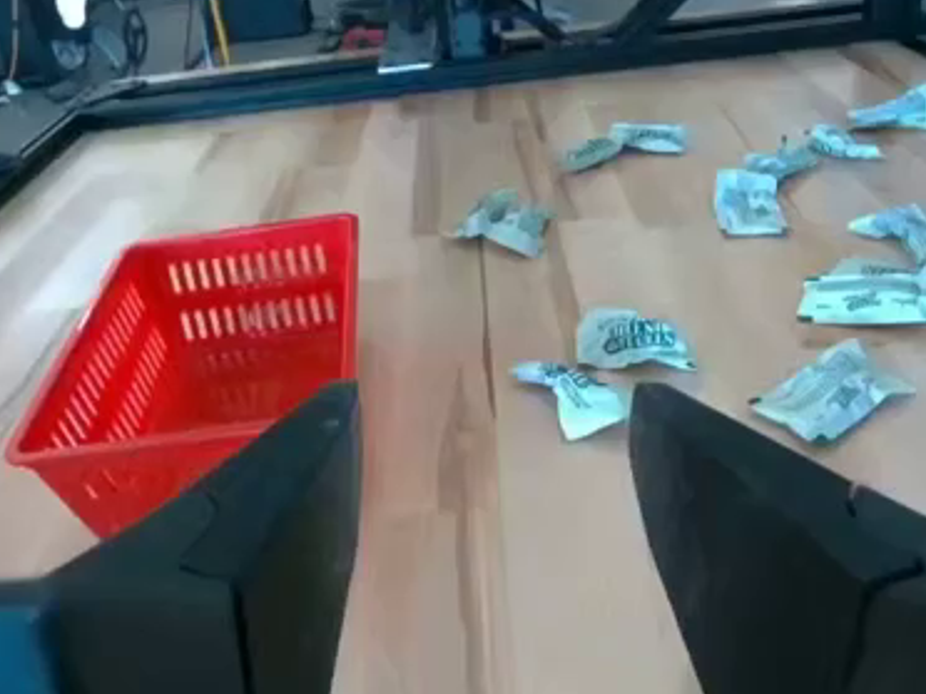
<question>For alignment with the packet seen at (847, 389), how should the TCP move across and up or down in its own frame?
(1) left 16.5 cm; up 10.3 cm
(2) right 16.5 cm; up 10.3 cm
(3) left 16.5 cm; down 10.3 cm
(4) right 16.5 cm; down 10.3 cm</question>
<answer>(4) right 16.5 cm; down 10.3 cm</answer>
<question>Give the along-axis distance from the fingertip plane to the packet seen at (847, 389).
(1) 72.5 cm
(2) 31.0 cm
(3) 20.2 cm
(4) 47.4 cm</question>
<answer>(3) 20.2 cm</answer>
